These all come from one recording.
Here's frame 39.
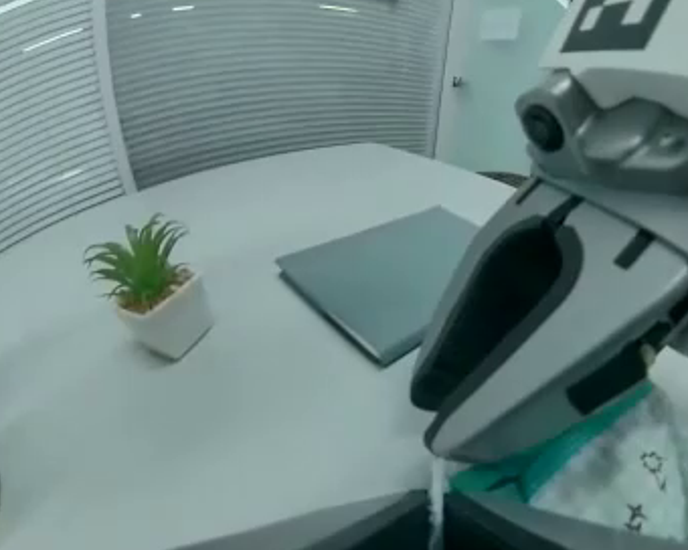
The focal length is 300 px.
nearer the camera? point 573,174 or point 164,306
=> point 573,174
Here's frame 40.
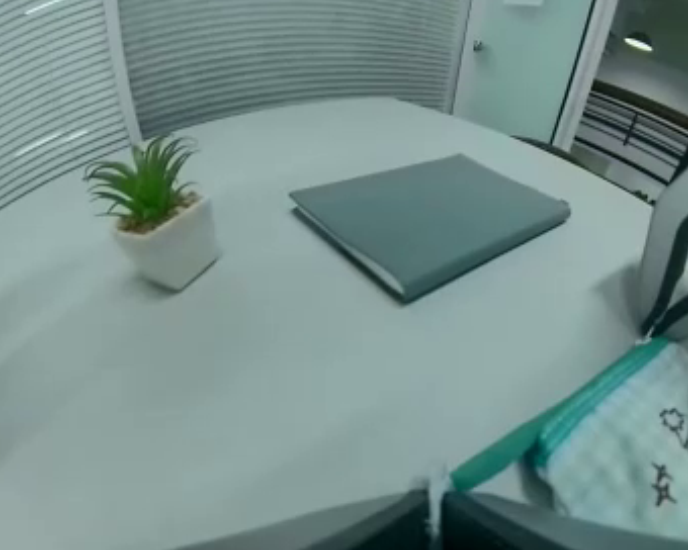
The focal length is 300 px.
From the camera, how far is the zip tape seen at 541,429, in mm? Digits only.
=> 87
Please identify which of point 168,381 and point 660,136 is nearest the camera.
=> point 168,381
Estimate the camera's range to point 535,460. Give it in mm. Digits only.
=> 85
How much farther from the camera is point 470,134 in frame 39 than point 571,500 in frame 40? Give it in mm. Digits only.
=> 1944
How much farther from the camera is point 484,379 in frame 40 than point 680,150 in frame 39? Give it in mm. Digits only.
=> 69
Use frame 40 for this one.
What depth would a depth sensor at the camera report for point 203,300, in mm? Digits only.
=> 192
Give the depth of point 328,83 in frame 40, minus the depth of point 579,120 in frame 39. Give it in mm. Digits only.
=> 867
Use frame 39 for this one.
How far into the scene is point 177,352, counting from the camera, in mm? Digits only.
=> 208
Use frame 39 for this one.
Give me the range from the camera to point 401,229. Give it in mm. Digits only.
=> 318
